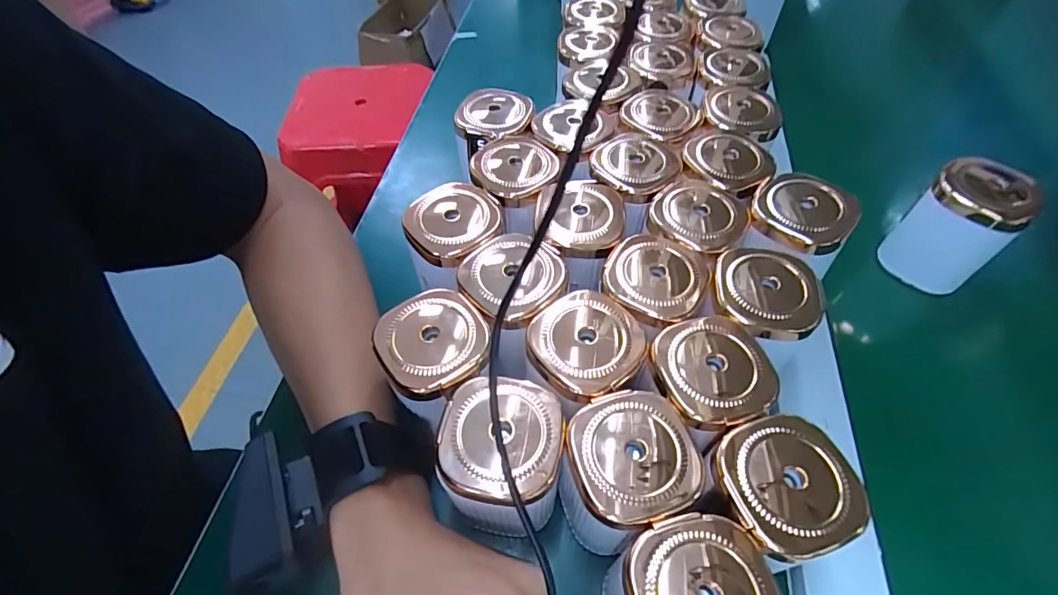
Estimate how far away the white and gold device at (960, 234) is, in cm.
32.8
